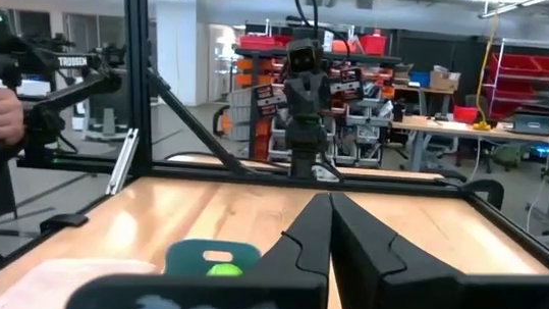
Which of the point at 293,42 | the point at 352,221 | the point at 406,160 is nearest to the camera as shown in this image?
the point at 352,221

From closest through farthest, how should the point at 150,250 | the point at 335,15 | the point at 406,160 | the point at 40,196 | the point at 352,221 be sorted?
the point at 352,221, the point at 150,250, the point at 40,196, the point at 406,160, the point at 335,15

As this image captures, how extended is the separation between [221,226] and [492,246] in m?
0.432

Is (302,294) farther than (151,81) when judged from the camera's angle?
No

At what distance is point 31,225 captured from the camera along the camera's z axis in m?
2.054

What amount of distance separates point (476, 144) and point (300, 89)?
11.366ft

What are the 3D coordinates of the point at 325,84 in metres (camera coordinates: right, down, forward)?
(0.083, -0.113, 0.523)

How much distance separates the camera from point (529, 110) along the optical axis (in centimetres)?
207.0

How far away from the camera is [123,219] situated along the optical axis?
0.538 metres

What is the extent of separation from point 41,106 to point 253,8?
14.841 ft

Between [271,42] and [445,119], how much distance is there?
142.1cm

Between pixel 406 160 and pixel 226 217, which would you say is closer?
pixel 226 217

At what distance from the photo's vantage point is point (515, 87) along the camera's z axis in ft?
10.186

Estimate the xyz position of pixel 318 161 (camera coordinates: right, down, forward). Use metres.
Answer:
(0.101, 0.016, 0.748)

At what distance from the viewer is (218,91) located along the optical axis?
5053 mm

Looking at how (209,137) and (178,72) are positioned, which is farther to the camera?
(178,72)

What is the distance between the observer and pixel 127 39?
2.158ft

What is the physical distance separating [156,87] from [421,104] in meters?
3.138

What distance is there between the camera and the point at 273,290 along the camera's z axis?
3.4cm

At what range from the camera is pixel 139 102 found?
0.693 m

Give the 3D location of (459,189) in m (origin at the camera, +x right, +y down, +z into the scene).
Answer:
(0.403, 0.075, 0.687)

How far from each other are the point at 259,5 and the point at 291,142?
455.2 centimetres

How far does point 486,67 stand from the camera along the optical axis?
10.624 feet
